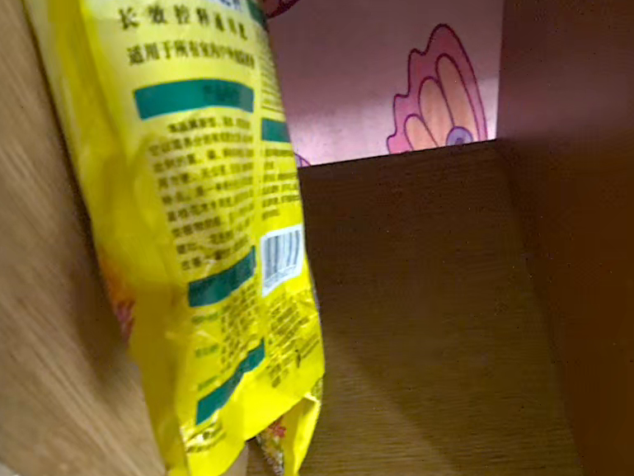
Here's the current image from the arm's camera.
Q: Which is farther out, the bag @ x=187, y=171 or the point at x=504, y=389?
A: It's the point at x=504, y=389.
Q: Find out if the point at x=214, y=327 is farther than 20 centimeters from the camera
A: no
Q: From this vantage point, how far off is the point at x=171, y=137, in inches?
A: 5 inches or so.
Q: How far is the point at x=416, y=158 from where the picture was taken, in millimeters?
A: Roughly 357 millimeters from the viewpoint.
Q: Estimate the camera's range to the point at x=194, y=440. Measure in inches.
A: Somewhere near 5 inches.
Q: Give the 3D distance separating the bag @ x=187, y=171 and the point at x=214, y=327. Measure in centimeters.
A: About 3 centimeters.
